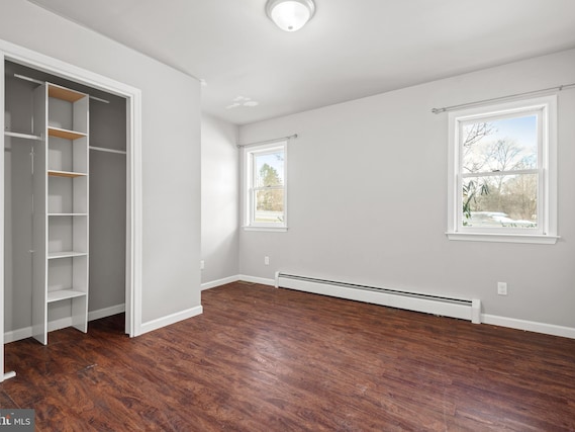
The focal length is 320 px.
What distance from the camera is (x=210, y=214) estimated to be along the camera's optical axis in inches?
193

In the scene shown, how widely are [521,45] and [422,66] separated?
2.71 ft

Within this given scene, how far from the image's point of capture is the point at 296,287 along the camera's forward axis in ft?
15.4

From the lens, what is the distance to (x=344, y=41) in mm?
2818

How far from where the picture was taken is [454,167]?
11.6 ft

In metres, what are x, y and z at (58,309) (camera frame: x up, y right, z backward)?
(-0.93, -2.29, -3.19)

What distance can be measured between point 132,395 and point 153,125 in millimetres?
2326

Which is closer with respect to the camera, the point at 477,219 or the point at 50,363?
the point at 50,363

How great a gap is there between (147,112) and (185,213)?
3.53 ft

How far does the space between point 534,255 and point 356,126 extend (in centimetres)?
244

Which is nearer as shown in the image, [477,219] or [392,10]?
[392,10]

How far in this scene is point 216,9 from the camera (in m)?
2.39

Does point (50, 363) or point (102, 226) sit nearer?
point (50, 363)

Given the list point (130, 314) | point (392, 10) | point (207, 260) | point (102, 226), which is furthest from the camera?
point (207, 260)

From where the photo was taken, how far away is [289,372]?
2.33 metres

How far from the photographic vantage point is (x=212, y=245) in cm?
493

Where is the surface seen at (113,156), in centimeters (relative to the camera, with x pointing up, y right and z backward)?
(68, -198, -364)

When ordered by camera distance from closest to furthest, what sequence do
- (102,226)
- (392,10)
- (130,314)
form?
(392,10), (130,314), (102,226)

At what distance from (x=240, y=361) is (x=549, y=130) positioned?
3.52m

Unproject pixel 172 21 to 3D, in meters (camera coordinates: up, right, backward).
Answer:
(1.55, -0.92, -2.55)

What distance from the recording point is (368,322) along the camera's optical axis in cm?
340

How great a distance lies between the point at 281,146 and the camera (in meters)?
5.00

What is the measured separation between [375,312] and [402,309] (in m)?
0.35
